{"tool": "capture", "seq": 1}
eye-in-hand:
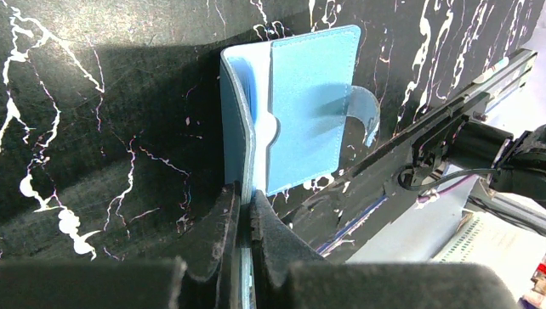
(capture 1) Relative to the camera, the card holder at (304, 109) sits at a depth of 216 mm.
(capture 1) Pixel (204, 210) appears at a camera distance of 217 mm.
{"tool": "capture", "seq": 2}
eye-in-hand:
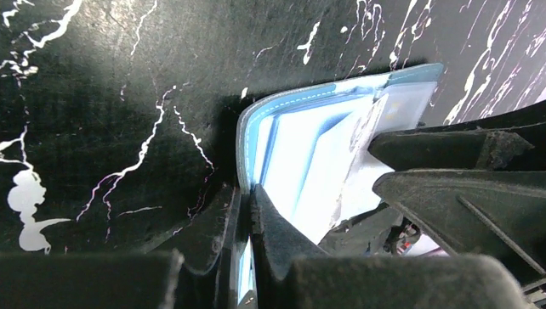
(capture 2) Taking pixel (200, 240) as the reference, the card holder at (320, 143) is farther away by 85 mm.
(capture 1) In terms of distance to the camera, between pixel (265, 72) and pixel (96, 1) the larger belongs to pixel (265, 72).
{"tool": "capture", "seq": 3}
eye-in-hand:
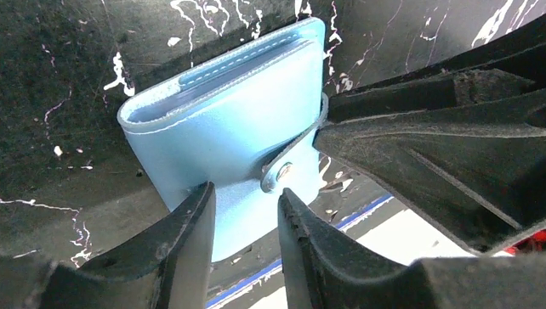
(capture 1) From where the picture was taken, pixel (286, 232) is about 95 mm away.
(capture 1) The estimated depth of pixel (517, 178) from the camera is 416 mm.
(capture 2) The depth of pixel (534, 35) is 358 mm.
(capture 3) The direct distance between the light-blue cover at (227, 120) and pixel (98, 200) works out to 61 mm.
